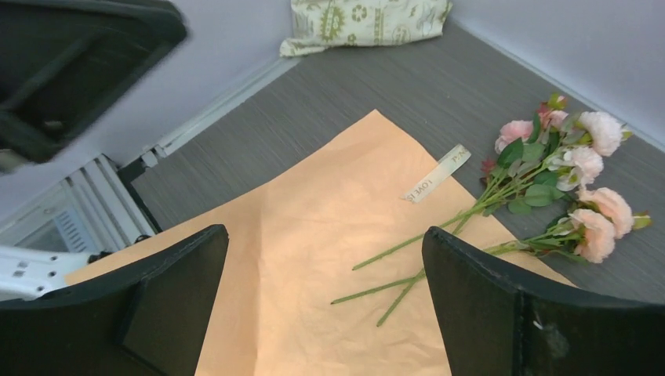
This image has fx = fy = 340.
### How far is the spot at (x=217, y=240) from where the picture was taken?
0.139m, roughly.

### Which is nearer to the camera, would you say: the spot at (x=525, y=34) or the spot at (x=124, y=43)?
The nearer one is the spot at (x=124, y=43).

### The spot at (x=525, y=34) is how far from the spot at (x=142, y=225)?
Around 0.768m.

### What's the depth of the spot at (x=417, y=302) in this frame?
Looks like 0.485m.

### What's the difference between how far the spot at (x=299, y=46) is and how far the spot at (x=524, y=147) is from the camera?
It's 0.190m deeper.

### Compute the depth of the spot at (x=142, y=225) in camera coordinates.
I'd say 0.577m.

### Please give distance of the spot at (x=417, y=302) from the spot at (x=524, y=147).
My estimate is 0.287m.

